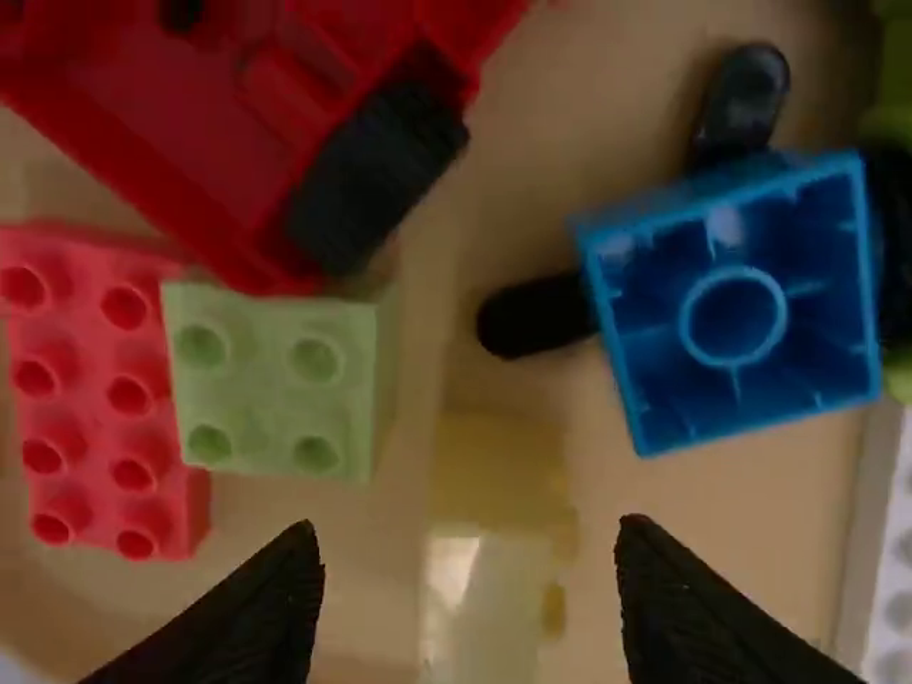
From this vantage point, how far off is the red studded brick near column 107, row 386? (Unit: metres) 0.098
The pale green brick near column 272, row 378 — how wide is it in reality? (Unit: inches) 1.3
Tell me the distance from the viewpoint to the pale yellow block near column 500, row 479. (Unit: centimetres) 9.1
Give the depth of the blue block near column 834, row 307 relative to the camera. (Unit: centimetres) 7.2
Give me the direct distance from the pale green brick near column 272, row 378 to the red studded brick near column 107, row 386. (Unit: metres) 0.036
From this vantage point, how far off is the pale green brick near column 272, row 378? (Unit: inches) 3.4
